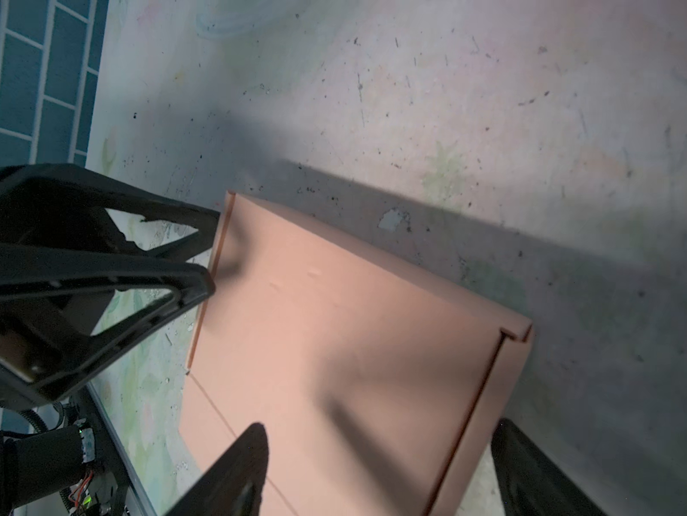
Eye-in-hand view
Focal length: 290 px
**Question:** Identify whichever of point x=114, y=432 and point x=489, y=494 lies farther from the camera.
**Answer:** point x=114, y=432

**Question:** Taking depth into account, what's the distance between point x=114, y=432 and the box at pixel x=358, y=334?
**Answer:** 413 millimeters

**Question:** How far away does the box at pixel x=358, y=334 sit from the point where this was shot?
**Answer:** 100 millimeters

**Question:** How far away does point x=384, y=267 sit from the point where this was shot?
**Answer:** 100 millimeters

